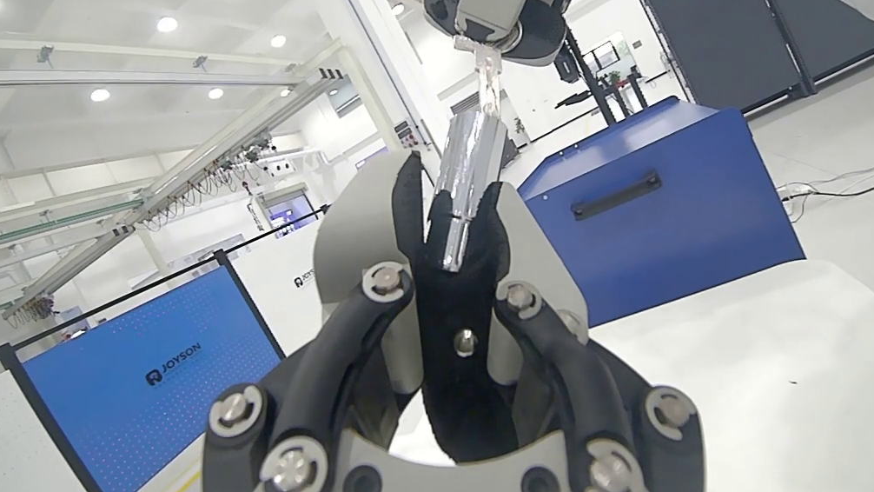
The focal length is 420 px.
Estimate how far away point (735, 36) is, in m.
3.510
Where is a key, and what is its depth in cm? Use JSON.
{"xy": [487, 78], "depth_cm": 15.0}
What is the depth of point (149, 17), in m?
4.389
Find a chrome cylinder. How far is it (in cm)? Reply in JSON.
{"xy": [465, 161], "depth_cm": 12.6}
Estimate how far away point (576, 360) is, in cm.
8.0
